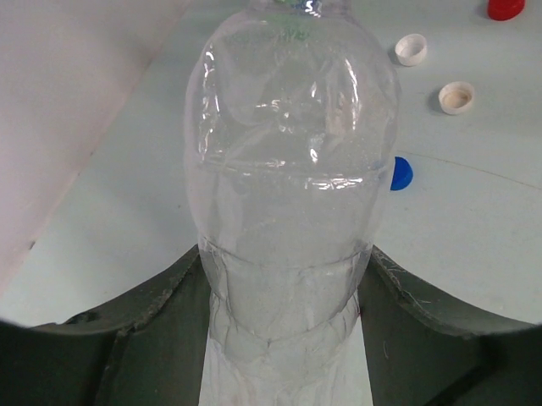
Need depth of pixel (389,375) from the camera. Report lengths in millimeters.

96 millimeters

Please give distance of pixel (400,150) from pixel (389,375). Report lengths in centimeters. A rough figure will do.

28 centimeters

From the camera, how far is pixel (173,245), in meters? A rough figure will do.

0.44 meters

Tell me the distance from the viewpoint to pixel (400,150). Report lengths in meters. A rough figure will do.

0.34 meters

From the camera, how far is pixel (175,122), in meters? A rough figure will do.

0.54 meters

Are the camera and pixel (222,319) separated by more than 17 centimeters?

nope

